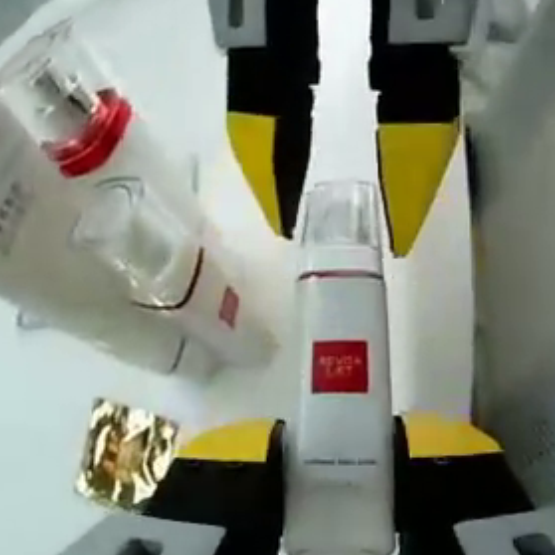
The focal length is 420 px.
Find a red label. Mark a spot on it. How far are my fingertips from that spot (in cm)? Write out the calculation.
Where the fingertips would meet: at (313, 401), depth ≈ 12.4 cm
Red label: at (343, 370), depth ≈ 11.0 cm
Forward = object depth - fingertip depth = 11.0 - 12.4 = -1.4 cm
Right of the fingertips ≈ 0.8 cm
Down from the fingertips ≈ -1.5 cm
Distance = sqrt(forward^2 + right^2 + down^2) = sqrt((-1.4)^2 + 0.8^2 + (-1.5)^2) = 2.2 cm
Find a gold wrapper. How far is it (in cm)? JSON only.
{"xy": [130, 450], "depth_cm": 19.5}
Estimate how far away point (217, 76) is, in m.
0.370
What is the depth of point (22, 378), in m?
0.235
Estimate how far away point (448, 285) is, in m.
0.210
